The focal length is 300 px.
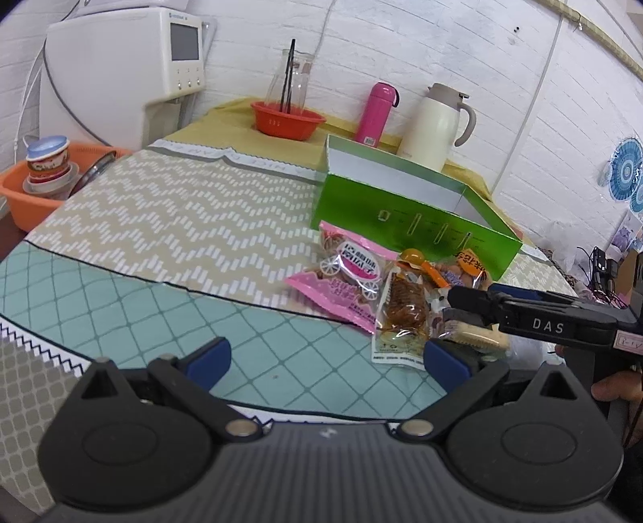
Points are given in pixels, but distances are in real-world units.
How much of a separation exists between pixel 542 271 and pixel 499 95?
0.569 metres

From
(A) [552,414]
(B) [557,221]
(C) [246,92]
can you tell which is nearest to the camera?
(A) [552,414]

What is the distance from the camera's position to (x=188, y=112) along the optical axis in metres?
0.703

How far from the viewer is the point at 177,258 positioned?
0.233 metres

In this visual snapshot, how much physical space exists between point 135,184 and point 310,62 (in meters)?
0.479

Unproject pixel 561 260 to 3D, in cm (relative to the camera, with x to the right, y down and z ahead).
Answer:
(82.6, -2.4, 84.4)

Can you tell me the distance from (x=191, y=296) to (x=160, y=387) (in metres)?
0.142

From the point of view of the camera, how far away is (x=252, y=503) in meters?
0.038

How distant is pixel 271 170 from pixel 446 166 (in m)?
0.591

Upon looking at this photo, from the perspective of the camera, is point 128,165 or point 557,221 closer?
point 128,165

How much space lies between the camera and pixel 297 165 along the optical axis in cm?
49.5

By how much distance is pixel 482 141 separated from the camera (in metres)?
0.783

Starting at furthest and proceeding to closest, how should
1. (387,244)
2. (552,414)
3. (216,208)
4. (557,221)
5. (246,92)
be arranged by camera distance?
(557,221) → (246,92) → (387,244) → (216,208) → (552,414)

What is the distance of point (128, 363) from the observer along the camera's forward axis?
5.77 inches

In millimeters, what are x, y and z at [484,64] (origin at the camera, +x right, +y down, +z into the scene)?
(444, -590, 638)

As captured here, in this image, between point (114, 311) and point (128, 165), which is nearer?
point (114, 311)

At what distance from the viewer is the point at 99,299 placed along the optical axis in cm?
17.0

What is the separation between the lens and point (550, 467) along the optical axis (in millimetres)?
37

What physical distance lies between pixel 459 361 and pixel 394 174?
44.9cm

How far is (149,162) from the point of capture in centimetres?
35.9

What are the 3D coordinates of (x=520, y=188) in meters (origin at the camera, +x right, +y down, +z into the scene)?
(0.658, -0.274, 0.868)

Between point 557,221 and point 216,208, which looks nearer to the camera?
point 216,208

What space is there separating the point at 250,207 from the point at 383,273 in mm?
175
